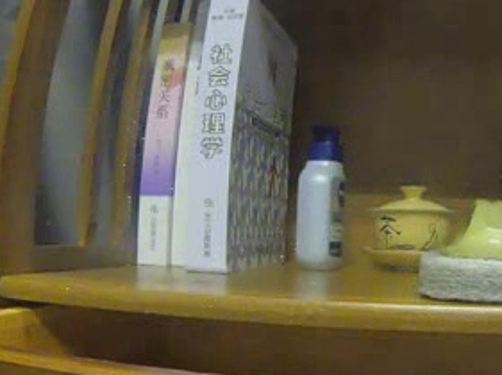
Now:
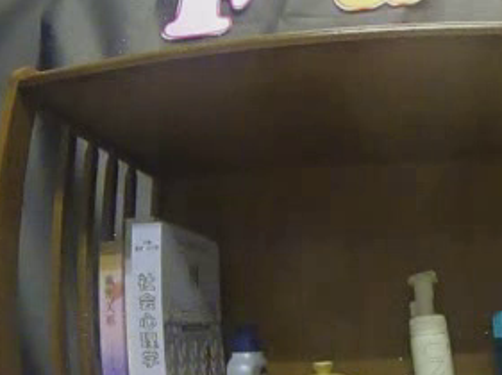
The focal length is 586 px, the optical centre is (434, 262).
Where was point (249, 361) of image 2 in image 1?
[327, 171]
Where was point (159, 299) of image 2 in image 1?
[235, 75]
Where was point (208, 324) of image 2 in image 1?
[278, 131]
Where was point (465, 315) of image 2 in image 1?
out of view
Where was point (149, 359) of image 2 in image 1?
[209, 148]
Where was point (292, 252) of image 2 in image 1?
[380, 74]
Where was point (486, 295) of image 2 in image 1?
out of view
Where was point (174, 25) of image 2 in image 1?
out of view
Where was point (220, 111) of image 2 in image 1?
out of view
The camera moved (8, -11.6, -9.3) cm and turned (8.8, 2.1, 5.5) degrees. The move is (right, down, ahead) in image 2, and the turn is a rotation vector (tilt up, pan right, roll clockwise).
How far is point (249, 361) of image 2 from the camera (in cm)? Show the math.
Same point in image 1: (327, 171)
Lens distortion: too large to triangulate
Estimated depth ≈ 57.0 cm
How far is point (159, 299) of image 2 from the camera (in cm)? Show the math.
Same point in image 1: (235, 75)
Lens distortion: too large to triangulate
Estimated depth ≈ 49.7 cm
